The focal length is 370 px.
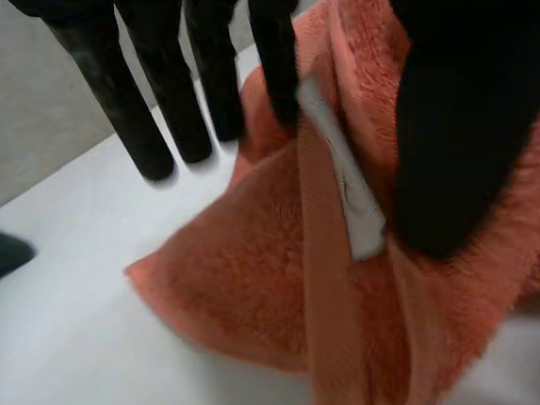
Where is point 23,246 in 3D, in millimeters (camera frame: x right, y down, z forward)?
(-200, 36, 299)

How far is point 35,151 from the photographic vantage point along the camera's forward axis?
0.528m

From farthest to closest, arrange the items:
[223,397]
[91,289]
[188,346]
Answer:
[91,289], [188,346], [223,397]

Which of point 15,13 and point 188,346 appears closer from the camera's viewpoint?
point 188,346

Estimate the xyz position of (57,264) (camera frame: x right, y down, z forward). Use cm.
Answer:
(-15.4, 4.5, 26.8)

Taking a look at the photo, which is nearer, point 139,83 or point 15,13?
point 15,13

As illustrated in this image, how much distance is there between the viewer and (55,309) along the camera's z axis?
0.721 feet

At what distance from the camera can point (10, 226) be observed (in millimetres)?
404

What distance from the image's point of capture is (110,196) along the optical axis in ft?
1.112

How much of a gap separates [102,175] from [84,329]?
9.96 inches

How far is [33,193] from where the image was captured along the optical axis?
495 millimetres

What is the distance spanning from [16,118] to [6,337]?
1.310 ft

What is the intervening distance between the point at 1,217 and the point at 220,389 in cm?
46.3

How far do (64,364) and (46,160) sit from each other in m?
0.450

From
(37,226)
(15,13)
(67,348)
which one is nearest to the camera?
(67,348)

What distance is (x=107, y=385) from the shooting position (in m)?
0.155

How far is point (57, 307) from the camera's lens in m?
0.220

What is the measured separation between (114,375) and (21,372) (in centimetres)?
6.6

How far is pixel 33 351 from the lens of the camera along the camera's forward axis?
0.195 metres

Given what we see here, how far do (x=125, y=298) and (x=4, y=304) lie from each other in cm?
11.8

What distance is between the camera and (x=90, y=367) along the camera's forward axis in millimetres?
167

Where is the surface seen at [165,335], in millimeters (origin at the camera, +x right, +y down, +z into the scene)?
(-47, 60, 165)

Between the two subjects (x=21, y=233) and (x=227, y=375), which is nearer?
(x=227, y=375)
